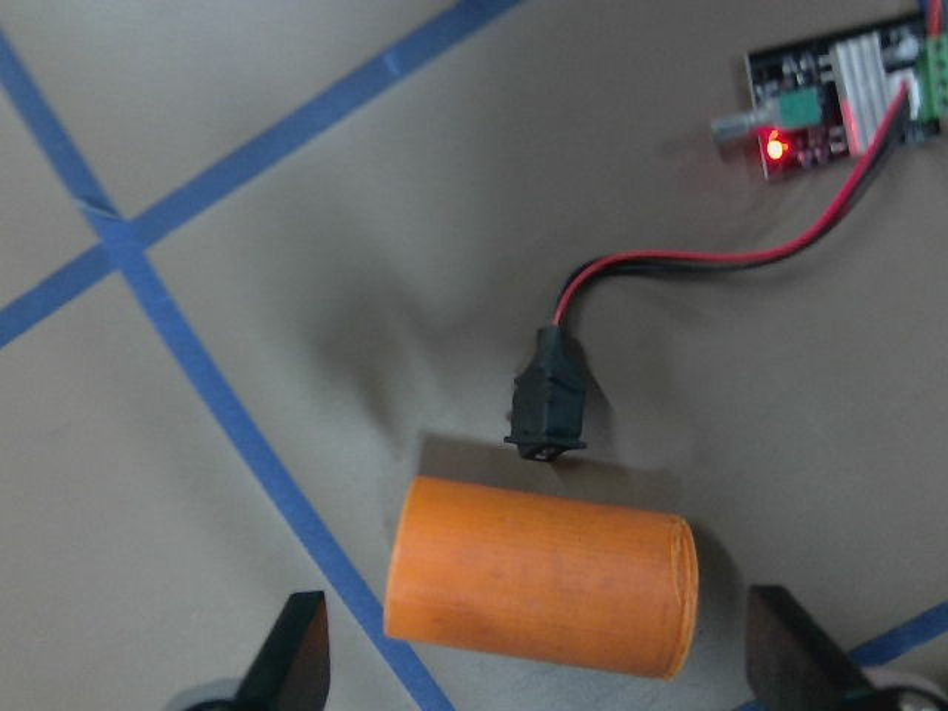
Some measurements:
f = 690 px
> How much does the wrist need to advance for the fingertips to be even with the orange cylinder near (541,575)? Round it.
2 cm
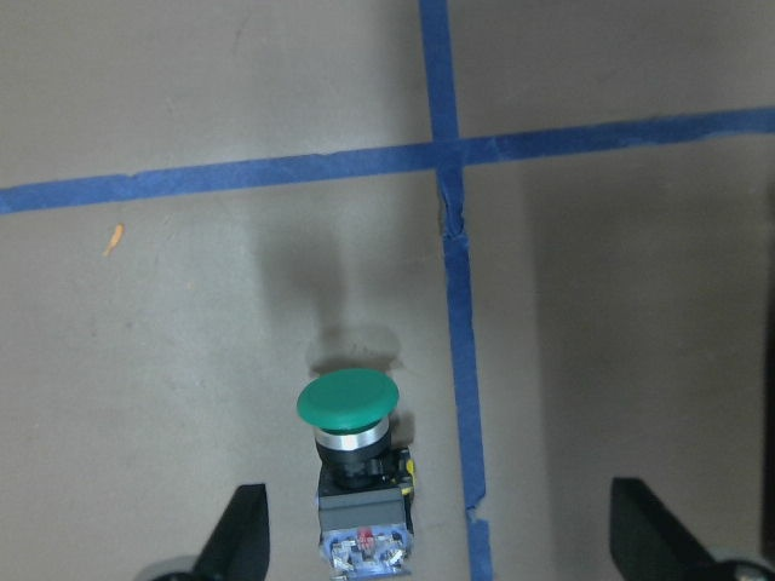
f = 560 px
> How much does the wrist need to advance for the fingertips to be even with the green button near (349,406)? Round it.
4 cm
